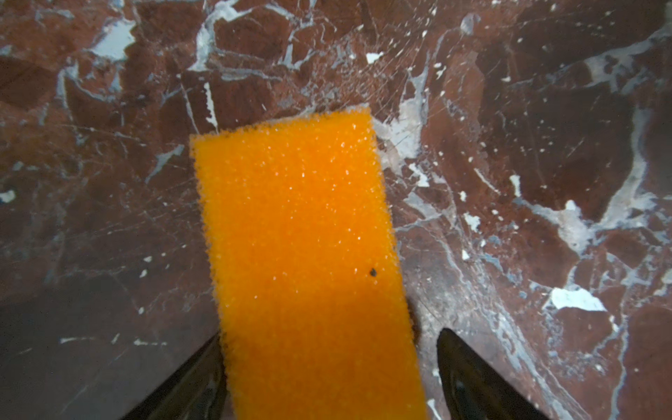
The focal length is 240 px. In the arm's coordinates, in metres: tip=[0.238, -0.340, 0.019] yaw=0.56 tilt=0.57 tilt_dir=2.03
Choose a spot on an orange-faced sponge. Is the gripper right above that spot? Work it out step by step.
Orange-faced sponge: pixel (320, 359)
Where the gripper would land: (332, 345)
Offset right in the image ≈ -0.006 m
Offset up in the image ≈ 0.000 m
Image right, in the arm's axes = (cos(yaw), sin(yaw)) = (cos(0.56), sin(0.56)) = (0.847, 0.531)
Image up, in the arm's axes = (-sin(yaw), cos(yaw)) = (-0.531, 0.847)
Move = offset right × image right + offset up × image up = -0.006 × (0.847, 0.531) + 0.000 × (-0.531, 0.847) = (-0.005, -0.003) m
Goal = tip + move = (0.238, -0.340) + (-0.005, -0.003) = (0.233, -0.343) m
Length of the move = √((-0.005)² + (-0.003)²) = 0.006 m
Lined up (within 0.02 m)? 0.006 < 0.02, so yes
